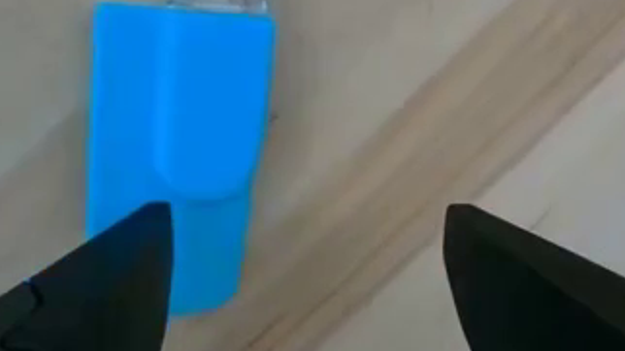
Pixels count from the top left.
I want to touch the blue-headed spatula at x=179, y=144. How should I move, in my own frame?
0.023 metres left, 0.015 metres up and 0.003 metres forward
